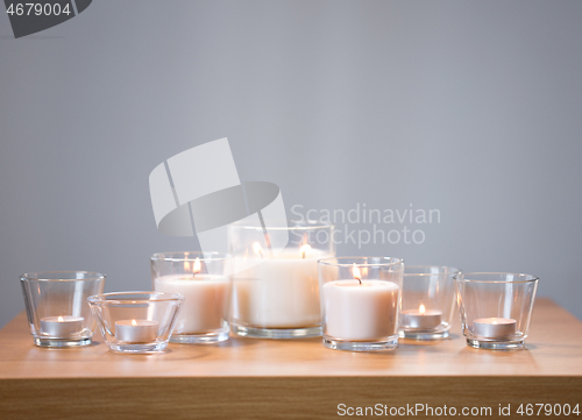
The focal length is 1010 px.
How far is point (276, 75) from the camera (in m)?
1.25
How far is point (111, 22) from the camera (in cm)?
123.8
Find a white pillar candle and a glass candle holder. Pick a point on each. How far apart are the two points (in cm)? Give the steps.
White pillar candle: pixel (279, 290), depth ~ 91.7 cm
Glass candle holder: pixel (277, 277), depth ~ 91.8 cm
Difference in the image plane ~ 1.2 cm
Depth difference = 91.8 - 91.7 = 0.1 cm
Distance = sqrt(difference in the image plane**2 + depth difference**2) = sqrt(1.2**2 + 0.1**2) = 1.2 cm
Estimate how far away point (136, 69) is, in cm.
124.4
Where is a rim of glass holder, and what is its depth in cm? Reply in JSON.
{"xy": [288, 227], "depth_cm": 93.2}
